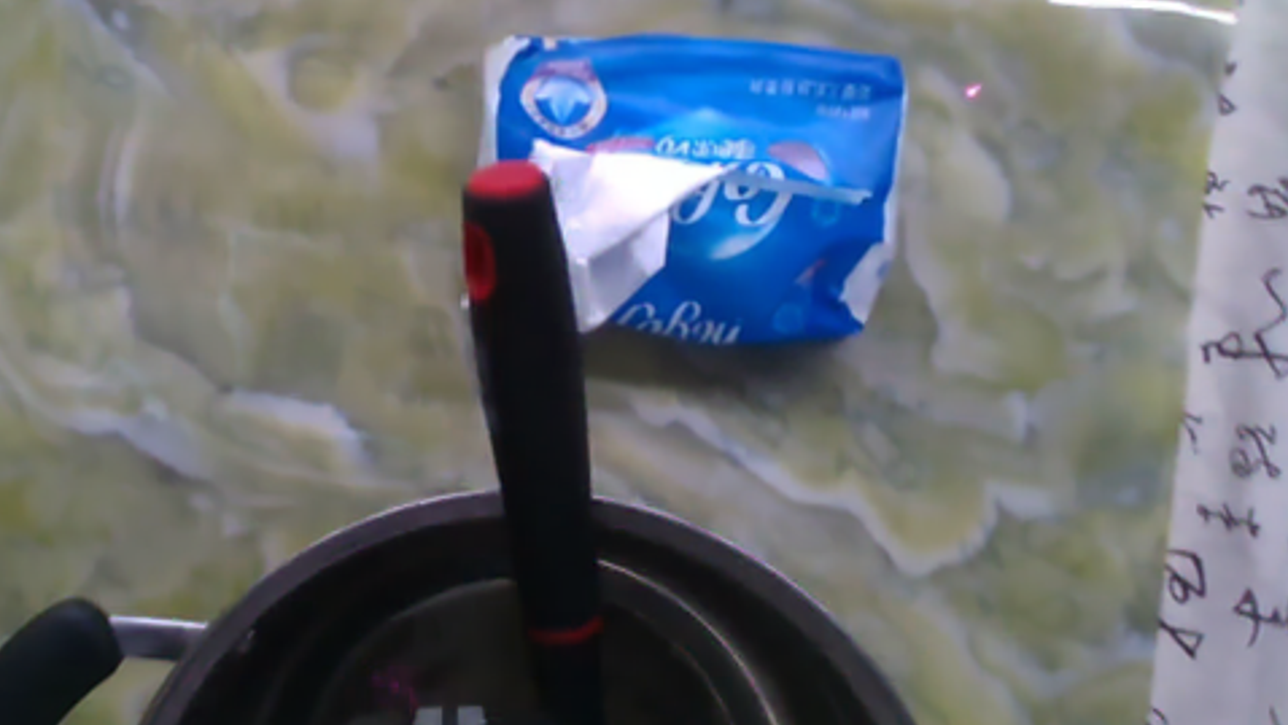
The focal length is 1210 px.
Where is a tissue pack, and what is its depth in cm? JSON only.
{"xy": [728, 136], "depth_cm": 42.5}
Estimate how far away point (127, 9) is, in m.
0.469
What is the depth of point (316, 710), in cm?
43.3
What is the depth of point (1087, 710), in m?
0.456
